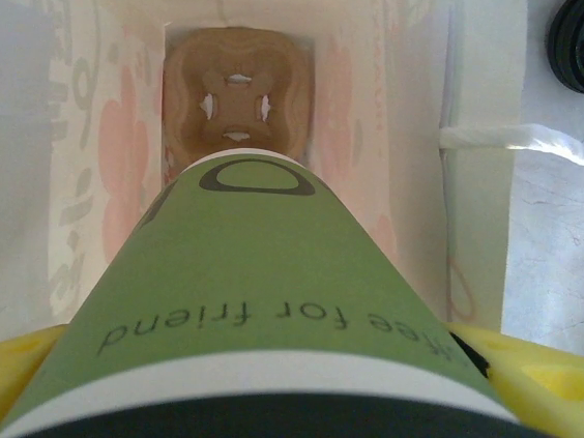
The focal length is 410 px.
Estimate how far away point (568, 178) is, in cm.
35.5
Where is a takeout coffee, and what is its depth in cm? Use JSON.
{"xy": [246, 272], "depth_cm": 7.4}
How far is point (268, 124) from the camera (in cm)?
33.7
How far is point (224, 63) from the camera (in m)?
0.316
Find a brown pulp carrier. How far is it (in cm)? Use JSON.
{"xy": [236, 96], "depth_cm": 33.9}
